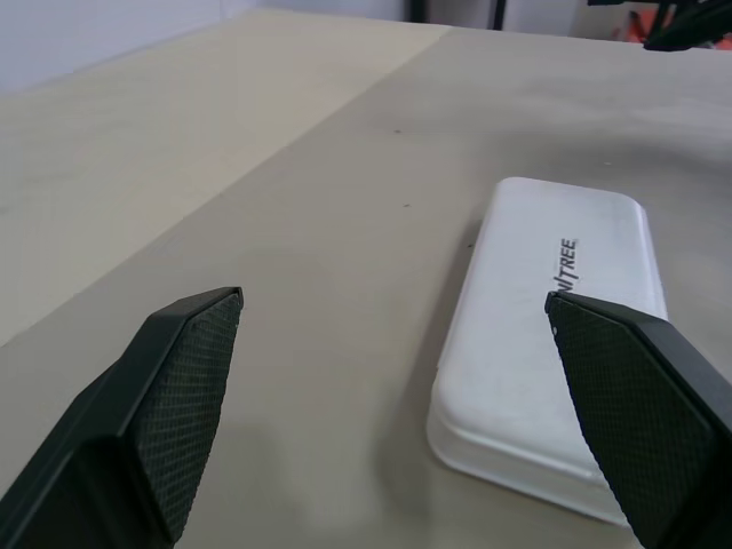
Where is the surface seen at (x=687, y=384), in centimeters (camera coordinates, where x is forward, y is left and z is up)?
(6.2, -4.5, -1.5)

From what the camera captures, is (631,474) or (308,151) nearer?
(631,474)

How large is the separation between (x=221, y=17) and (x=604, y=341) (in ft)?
2.863

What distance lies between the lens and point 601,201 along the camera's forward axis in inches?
9.89

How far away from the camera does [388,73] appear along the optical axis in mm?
535

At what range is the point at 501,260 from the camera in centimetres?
21.2

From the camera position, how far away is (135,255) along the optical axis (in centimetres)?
27.6

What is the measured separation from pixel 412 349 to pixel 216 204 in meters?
0.192

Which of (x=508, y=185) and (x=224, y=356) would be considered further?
(x=508, y=185)

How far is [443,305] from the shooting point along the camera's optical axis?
226mm

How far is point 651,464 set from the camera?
66mm

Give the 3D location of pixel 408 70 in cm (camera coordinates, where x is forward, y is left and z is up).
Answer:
(54.6, -5.3, 25.2)

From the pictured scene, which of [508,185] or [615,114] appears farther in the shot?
[615,114]

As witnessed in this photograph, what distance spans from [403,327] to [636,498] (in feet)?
0.478

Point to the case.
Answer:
(515,332)

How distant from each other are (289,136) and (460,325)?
0.289m

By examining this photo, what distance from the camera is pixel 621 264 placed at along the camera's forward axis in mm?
211

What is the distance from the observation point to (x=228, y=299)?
0.307 feet
